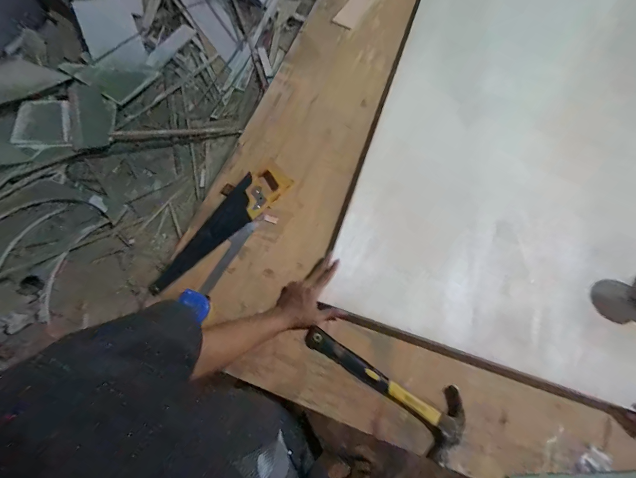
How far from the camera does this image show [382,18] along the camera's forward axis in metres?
1.006

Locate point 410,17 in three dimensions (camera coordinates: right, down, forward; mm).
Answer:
(288, -686, 981)

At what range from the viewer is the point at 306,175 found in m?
0.785

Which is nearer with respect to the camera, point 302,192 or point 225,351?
point 225,351

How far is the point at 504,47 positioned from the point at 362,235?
717 millimetres

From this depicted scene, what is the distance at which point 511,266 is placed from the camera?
68.3 centimetres

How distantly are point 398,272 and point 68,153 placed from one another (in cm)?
185.1

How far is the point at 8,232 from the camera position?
1521 mm

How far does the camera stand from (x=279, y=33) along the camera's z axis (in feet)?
6.916

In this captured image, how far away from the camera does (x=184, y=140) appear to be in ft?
5.802

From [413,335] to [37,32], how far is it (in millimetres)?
2653

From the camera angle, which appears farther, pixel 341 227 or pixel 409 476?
pixel 409 476

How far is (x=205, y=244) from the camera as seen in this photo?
73.3 centimetres

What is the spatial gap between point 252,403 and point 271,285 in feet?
0.777

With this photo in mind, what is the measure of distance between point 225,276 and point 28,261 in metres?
1.328

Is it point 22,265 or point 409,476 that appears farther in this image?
point 22,265

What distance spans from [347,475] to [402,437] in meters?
0.865

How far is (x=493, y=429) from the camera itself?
596mm

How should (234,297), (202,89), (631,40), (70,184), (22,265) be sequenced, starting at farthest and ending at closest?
(202,89), (70,184), (22,265), (631,40), (234,297)

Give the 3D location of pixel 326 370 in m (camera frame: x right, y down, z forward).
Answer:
(0.017, 0.269, 0.648)

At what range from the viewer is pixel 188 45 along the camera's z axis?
79.90 inches

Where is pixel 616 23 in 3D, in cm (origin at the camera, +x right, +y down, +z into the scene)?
(86.5, -62.4, 91.6)

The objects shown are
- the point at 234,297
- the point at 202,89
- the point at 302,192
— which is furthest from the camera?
the point at 202,89
